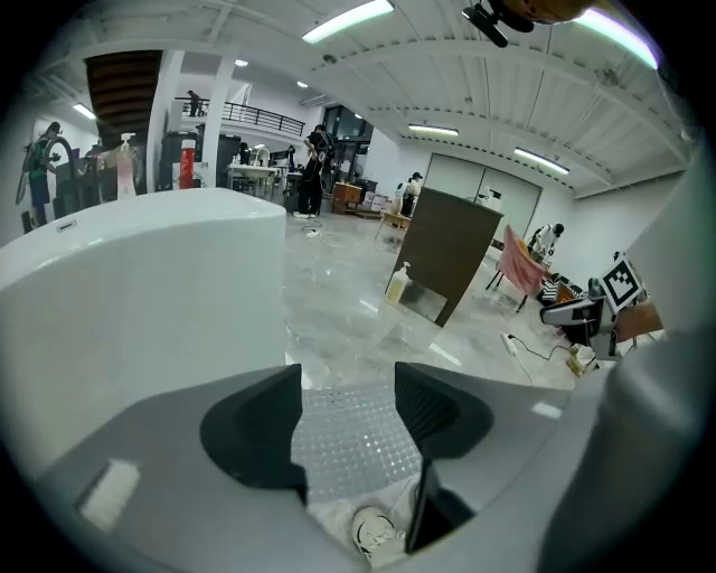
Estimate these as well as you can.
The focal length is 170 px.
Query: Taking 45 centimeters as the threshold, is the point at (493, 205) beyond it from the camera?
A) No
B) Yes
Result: B)
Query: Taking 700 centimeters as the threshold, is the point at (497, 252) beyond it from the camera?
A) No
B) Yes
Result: A)
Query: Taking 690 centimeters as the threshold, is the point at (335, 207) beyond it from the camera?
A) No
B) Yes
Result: A)
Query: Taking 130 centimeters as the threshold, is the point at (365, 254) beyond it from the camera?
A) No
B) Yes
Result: B)
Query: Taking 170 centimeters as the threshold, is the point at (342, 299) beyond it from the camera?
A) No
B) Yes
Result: A)
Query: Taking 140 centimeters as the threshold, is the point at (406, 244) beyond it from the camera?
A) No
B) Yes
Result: A)
